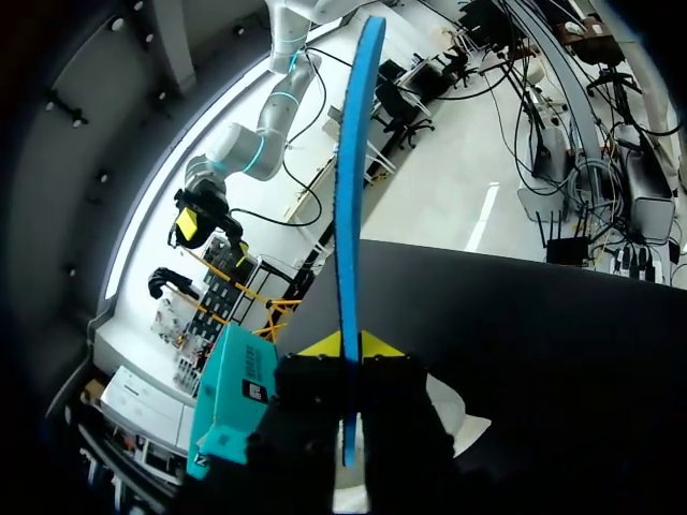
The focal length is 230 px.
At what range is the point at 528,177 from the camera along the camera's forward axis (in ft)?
2.196

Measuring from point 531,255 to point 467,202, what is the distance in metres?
0.765

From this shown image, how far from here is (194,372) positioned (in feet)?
7.861

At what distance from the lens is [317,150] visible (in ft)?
9.893

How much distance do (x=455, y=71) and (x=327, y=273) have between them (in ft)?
13.535

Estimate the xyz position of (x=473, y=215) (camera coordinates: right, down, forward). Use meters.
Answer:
(0.808, -0.232, 1.323)

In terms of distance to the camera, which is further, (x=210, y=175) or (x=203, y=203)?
(x=210, y=175)

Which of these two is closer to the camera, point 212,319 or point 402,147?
point 212,319

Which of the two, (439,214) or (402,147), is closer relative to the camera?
(439,214)

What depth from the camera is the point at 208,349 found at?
2386 millimetres

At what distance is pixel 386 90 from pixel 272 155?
2.774 meters

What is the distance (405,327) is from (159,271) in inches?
103.30

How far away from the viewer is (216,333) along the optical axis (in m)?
2.336

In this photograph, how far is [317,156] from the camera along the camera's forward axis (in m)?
3.027

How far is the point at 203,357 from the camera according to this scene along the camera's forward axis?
2.365 metres

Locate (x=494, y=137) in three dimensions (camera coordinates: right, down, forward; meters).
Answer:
(1.245, -0.980, 1.499)

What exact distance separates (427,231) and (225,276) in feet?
6.580

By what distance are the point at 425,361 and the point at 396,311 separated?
3.99 inches

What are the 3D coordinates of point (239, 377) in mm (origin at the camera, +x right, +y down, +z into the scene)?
(-230, 263, 373)

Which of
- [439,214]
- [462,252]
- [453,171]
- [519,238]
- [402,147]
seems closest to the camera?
[462,252]

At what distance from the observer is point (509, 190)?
1144 mm

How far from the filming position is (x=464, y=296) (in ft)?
0.806

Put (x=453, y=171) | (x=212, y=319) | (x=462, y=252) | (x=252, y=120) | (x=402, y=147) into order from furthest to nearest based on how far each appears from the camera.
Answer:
(x=402, y=147) → (x=252, y=120) → (x=212, y=319) → (x=453, y=171) → (x=462, y=252)
